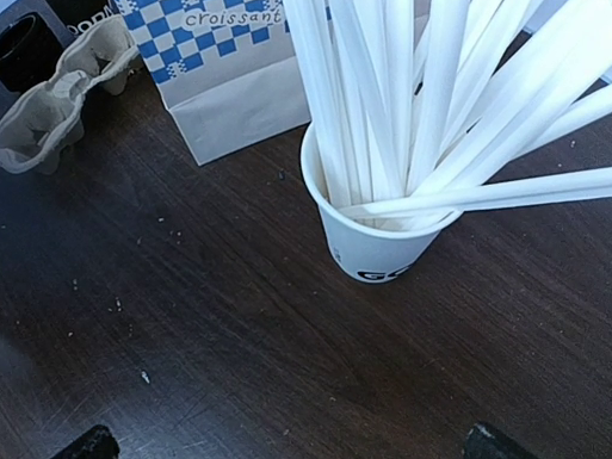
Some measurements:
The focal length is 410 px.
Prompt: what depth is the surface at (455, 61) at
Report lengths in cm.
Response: 12.3

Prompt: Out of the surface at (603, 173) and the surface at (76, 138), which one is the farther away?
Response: surface at (76, 138)

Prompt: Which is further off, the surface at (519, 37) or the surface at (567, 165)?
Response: surface at (519, 37)

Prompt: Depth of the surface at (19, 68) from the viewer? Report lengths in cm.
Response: 36.3

